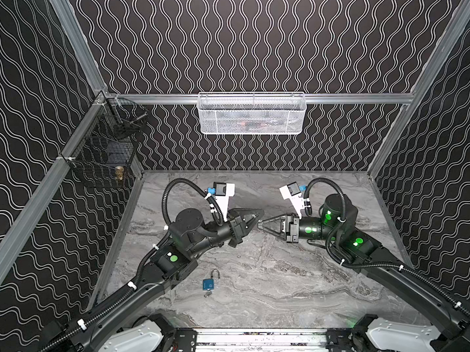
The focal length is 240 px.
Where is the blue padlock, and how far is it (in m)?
(208, 284), 0.863 m
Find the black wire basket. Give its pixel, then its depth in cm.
(100, 157), 94.2 cm
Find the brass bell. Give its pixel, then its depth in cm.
(119, 169), 82.3 cm
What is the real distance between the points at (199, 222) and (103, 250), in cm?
67.8
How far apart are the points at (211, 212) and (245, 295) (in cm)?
42.5
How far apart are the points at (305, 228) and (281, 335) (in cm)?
41.7
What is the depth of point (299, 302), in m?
0.841
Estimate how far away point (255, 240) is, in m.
0.993
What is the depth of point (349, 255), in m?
0.537
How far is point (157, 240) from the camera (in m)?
0.984
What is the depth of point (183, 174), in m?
1.208
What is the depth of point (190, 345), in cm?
74.9
